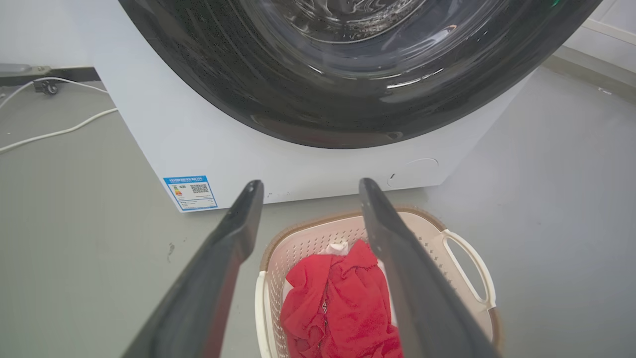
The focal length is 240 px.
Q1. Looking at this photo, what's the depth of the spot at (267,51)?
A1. Around 26.7 cm

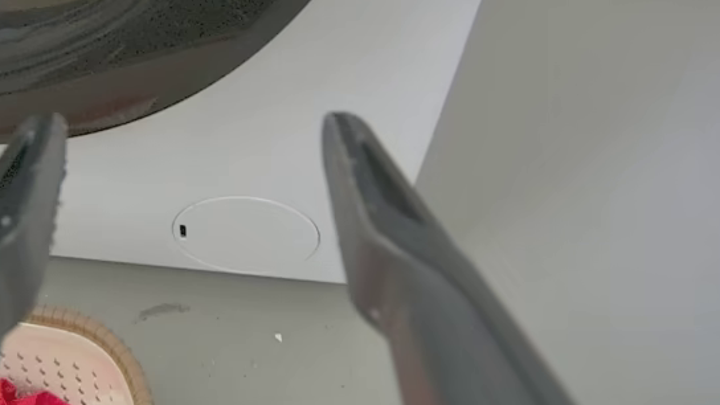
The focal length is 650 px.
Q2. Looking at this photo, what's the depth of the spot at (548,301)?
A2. Around 66.3 cm

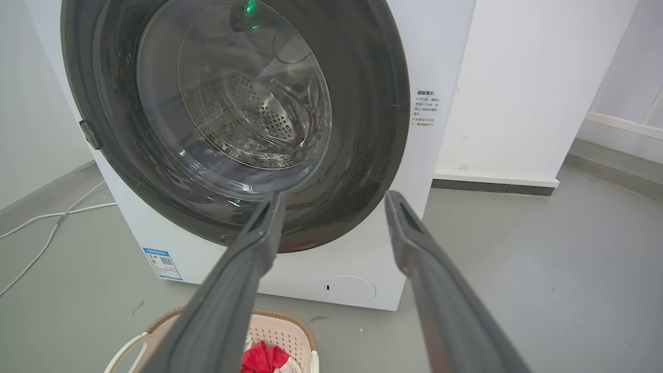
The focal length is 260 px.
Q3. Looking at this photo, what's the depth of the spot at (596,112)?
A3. Around 117.8 cm

